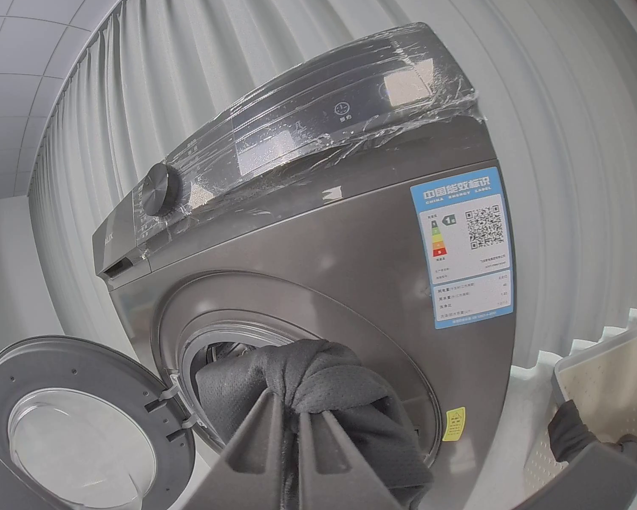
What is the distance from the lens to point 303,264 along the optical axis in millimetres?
185

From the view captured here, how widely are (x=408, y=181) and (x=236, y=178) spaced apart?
0.446ft

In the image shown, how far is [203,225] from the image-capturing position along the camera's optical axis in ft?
0.67

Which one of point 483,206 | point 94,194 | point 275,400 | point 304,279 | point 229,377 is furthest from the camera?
point 94,194

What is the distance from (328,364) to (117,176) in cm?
144.4

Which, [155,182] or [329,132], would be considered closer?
[329,132]

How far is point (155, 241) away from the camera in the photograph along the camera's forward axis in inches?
8.88

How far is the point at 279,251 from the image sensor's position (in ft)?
0.62

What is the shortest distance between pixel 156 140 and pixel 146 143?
0.236 ft

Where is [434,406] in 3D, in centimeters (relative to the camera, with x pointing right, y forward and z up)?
(12.1, 18.0, -14.6)

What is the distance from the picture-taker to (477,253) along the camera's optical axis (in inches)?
5.79

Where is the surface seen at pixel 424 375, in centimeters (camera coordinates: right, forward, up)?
(10.1, 17.8, -10.8)

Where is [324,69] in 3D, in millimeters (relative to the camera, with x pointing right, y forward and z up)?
(10, 148, 148)

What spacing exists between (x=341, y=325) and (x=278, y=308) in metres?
0.06

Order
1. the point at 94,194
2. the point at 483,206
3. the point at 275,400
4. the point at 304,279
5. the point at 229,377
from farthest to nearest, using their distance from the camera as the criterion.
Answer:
the point at 94,194 > the point at 304,279 > the point at 483,206 > the point at 229,377 > the point at 275,400

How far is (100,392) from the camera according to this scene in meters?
0.21

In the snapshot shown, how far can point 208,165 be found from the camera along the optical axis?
187 mm

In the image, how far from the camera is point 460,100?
119 millimetres

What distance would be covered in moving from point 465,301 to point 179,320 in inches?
13.46

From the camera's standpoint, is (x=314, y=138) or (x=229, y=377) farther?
(x=314, y=138)

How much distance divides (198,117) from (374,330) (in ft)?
3.27

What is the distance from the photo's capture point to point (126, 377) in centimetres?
24.9

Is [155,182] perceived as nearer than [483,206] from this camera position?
No
